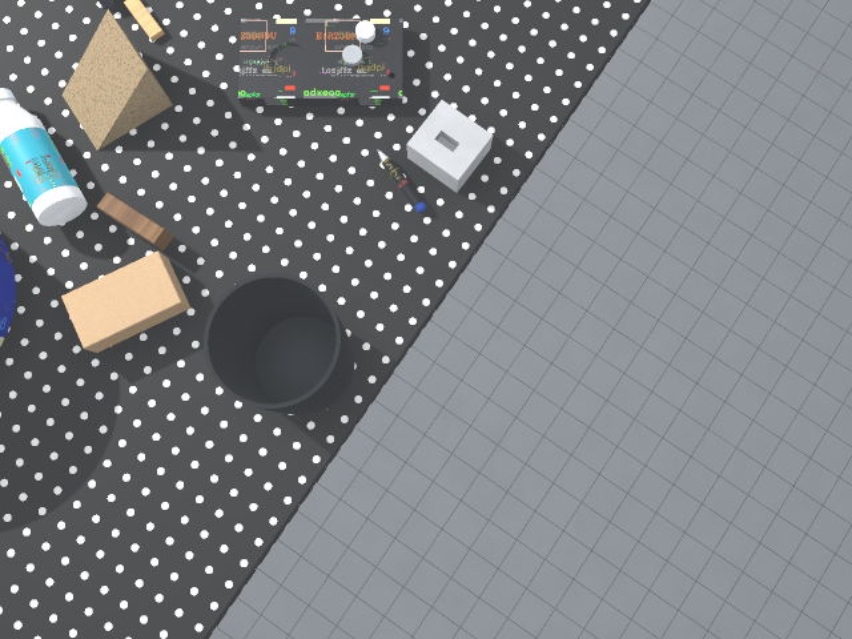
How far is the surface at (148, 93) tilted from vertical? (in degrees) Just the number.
0
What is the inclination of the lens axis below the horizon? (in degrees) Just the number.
80
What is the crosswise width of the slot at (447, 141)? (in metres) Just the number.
0.012
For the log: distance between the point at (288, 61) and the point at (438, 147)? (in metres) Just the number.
0.202
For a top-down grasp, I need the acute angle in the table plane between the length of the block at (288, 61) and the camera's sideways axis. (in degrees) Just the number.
0
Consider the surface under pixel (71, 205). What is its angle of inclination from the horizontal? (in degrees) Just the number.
90
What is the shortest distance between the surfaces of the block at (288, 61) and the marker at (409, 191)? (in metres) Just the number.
0.053
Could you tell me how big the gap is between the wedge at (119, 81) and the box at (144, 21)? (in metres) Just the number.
0.020
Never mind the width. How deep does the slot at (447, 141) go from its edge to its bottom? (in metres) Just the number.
0.015
